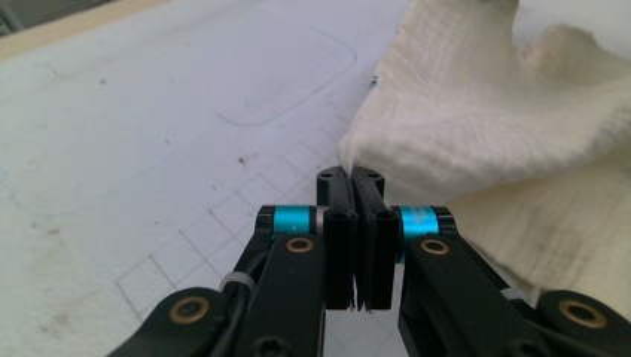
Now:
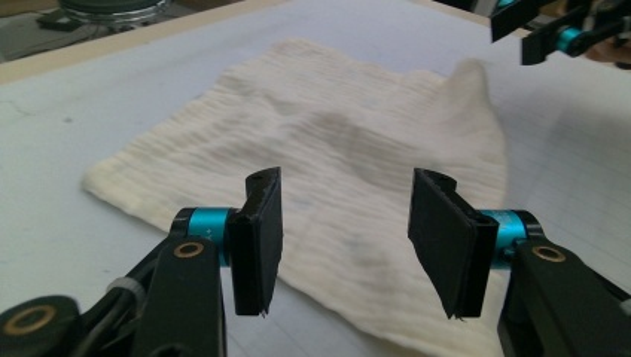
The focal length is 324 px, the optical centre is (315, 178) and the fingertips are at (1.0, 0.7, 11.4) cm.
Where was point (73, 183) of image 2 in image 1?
[113, 143]
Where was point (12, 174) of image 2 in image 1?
[58, 135]
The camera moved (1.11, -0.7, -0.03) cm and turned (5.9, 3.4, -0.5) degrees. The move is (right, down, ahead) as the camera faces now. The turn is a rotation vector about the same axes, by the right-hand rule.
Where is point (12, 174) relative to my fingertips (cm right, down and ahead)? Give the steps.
Match in image 1: (58, 135)
Lens distortion: small
Without the rotation = (58, 135) rotated by (-5.9, -3.4, 0.5) degrees = (28, 165)
Parallax in x = 28 - 12 = 16 px
Pixels from centre = 28 - 315 = -287 px
Depth = (focal length * move right - pixels from centre * move ahead) / parallax = (324 * 1.11 - (-287) * (-0.03)) / 16 = (359.64 - 8.61) / 16 = 351.03 / 16 = 21.9 cm
Right of the camera: about -20.7 cm
Down from the camera: about -0.3 cm
Offset = (right, down, depth) - fingertips = (-20.7, -0.3, 21.9) - (1.0, 0.7, 11.4) = (-21.7, -1.0, 10.5) cm
Between the fingers? no
